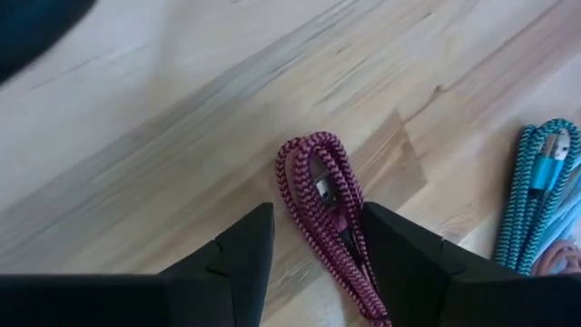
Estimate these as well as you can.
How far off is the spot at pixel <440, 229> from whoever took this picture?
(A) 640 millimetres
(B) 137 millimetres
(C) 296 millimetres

(B)

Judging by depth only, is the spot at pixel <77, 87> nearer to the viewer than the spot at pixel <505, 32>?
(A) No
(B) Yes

(B)

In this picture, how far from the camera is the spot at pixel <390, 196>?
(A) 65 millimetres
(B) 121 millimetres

(B)

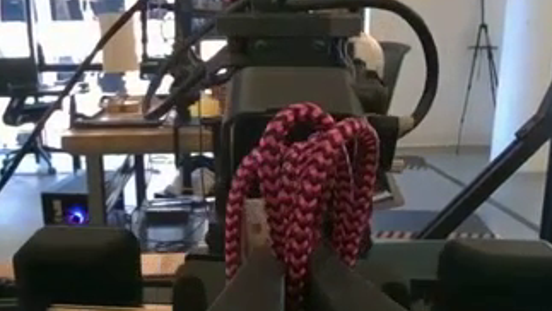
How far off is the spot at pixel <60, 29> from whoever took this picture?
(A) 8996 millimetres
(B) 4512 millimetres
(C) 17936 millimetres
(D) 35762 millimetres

(B)

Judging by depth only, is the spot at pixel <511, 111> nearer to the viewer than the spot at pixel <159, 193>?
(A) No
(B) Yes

(A)

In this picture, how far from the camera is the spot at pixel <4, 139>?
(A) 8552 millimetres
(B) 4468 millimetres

(B)

